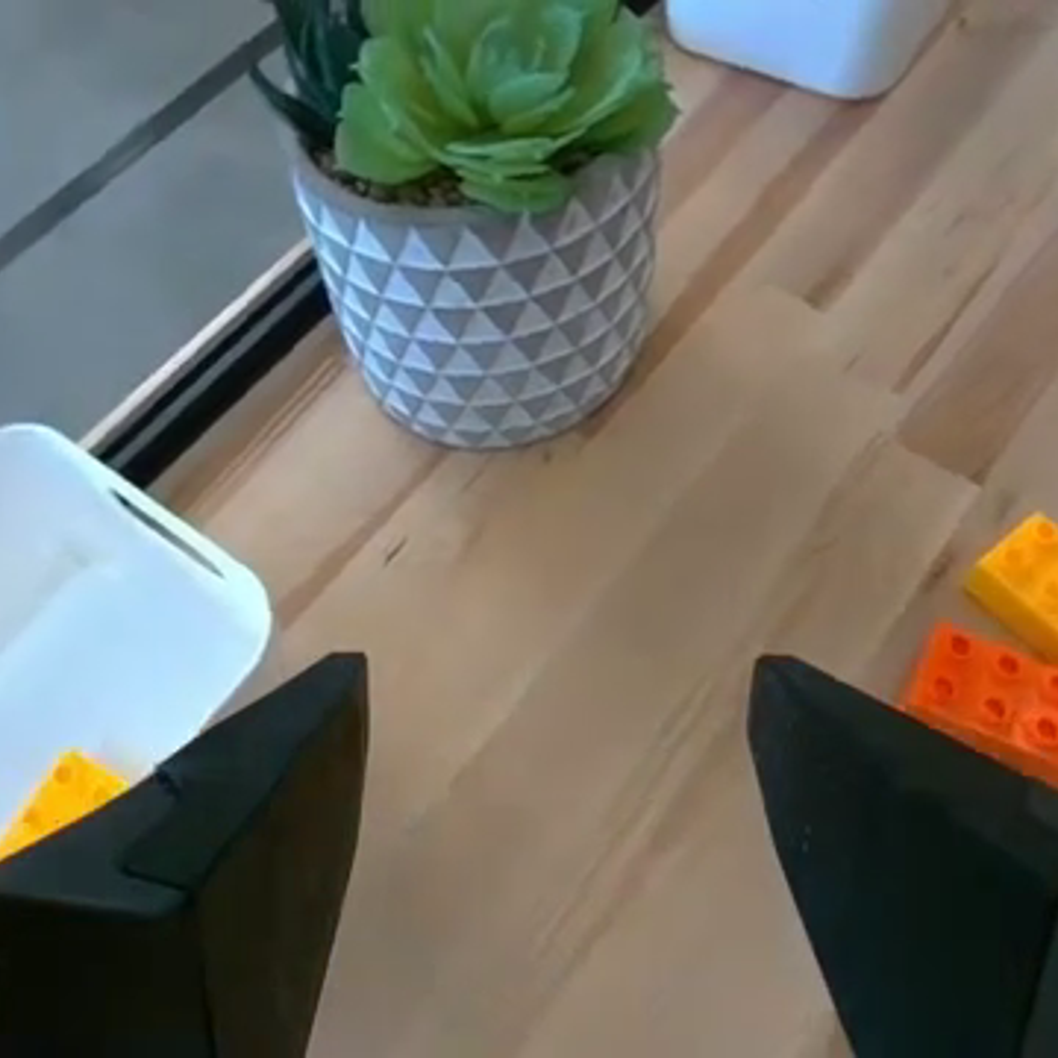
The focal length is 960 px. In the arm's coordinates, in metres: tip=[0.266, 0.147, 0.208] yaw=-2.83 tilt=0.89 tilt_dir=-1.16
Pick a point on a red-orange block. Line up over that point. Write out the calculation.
Red-orange block: at (1041, 718)
Where the gripper would land: (606, 955)
Offset right in the image ≈ 0.140 m
Offset up in the image ≈ 0.063 m
Image right, in the arm's axes = (cos(yaw), sin(yaw)) = (cos(-2.83), sin(-2.83)) = (-0.952, -0.307)
Image up, in the arm's axes = (-sin(yaw), cos(yaw)) = (0.307, -0.952)
Move = offset right * image right + offset up * image up = 0.140 * (-0.952, -0.307) + 0.063 * (0.307, -0.952) = (-0.114, -0.103) m
New position = tip + move = (0.266, 0.147) + (-0.114, -0.103) = (0.152, 0.044) m
Distance to move = sqrt((-0.114)^2 + (-0.103)^2) = 0.154 m
Lined up before the move (within 0.02 m)? 0.154 >= 0.02, so no
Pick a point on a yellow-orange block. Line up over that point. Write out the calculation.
Yellow-orange block: at (1041, 583)
Where the gripper would land: (606, 955)
Offset right in the image ≈ 0.153 m
Offset up in the image ≈ 0.110 m
Image right, in the arm's axes = (cos(yaw), sin(yaw)) = (cos(-2.83), sin(-2.83)) = (-0.952, -0.307)
Image up, in the arm's axes = (-sin(yaw), cos(yaw)) = (0.307, -0.952)
Move = offset right * image right + offset up * image up = 0.153 * (-0.952, -0.307) + 0.110 * (0.307, -0.952) = (-0.112, -0.152) m
New position = tip + move = (0.266, 0.147) + (-0.112, -0.152) = (0.154, -0.005) m
Distance to move = sqrt((-0.112)^2 + (-0.152)^2) = 0.189 m
Lined up before the move (within 0.02 m)? 0.189 >= 0.02, so no
